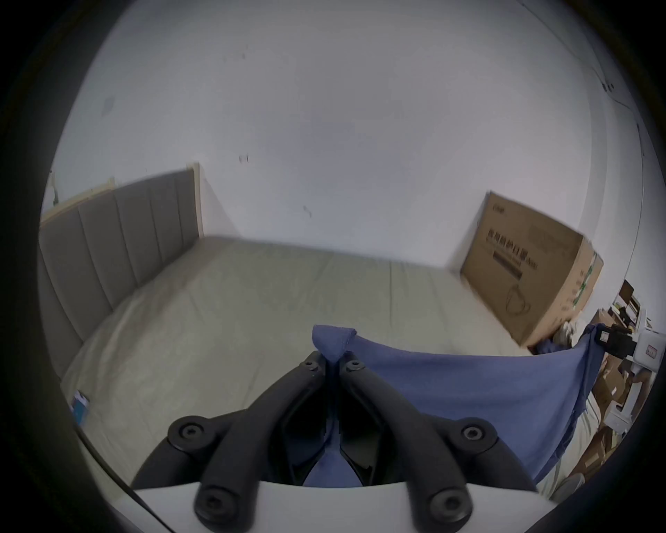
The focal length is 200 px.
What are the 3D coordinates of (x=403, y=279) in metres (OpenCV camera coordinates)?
(0.290, 0.051, 0.786)

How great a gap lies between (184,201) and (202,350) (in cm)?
72.6

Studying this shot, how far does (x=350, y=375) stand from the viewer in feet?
0.261

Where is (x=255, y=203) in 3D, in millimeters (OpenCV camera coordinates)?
(-377, -310, 877)

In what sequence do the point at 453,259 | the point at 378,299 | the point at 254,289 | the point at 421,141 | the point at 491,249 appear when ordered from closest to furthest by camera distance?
the point at 254,289 < the point at 378,299 < the point at 421,141 < the point at 491,249 < the point at 453,259

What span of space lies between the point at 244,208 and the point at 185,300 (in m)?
0.582

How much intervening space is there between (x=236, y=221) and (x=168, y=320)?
66.1 cm

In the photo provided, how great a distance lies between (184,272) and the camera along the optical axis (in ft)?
1.796

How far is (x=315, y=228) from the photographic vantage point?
94.3cm

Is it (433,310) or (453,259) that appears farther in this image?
(453,259)

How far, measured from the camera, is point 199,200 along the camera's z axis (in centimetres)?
83.4

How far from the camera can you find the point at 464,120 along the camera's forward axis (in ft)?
2.028

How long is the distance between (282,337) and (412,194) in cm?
81.9

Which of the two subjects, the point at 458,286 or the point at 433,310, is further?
the point at 458,286

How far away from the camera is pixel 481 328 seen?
0.590m

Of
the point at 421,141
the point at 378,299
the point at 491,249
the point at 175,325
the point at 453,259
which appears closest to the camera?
the point at 175,325

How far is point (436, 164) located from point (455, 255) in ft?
1.758

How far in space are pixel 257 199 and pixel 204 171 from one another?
335 millimetres

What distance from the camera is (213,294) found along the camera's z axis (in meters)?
0.504

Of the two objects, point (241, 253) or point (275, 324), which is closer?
point (275, 324)

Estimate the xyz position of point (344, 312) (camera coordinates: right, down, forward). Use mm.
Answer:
(31, 132, 563)

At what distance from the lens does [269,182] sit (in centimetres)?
82.9

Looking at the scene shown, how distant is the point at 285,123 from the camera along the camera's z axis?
2.261 ft
